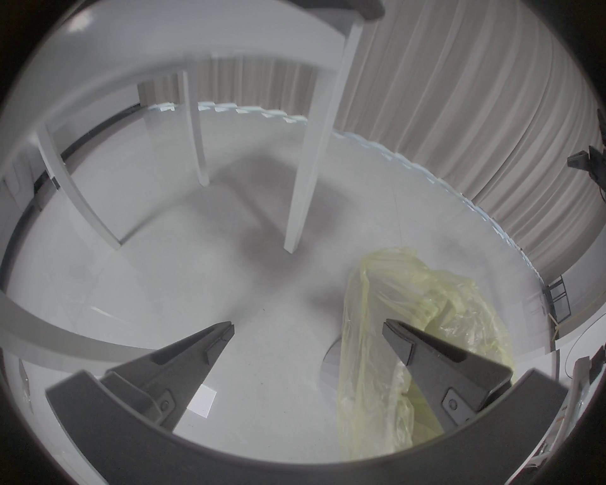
Q1. Which one is closer up, pixel (338, 314) or pixel (385, 162)? Use a full sentence.
A1. Out of pixel (338, 314) and pixel (385, 162), closest to the camera is pixel (338, 314).

Q2. How far from the camera would you say pixel (158, 275) is? Give it in centimeters. Use a full sentence.
A2. Pixel (158, 275) sits 29.4 cm from the camera.

Q3. Work out how far pixel (338, 314) is from pixel (321, 321). Give it in centimeters. Use a full sentence.
A3. The Euclidean distance from pixel (338, 314) to pixel (321, 321) measures 4.3 cm.

Q4. What distance separates pixel (217, 272) from the camera? Give it in centimeters. Use a full sentence.
A4. Measured from the camera, pixel (217, 272) is 33.4 cm away.

Q5. Need the farther of pixel (321, 321) and pixel (443, 229) from the camera. Use a full sentence.
A5. Given pixel (321, 321) and pixel (443, 229), the farther one from the lens is pixel (443, 229).

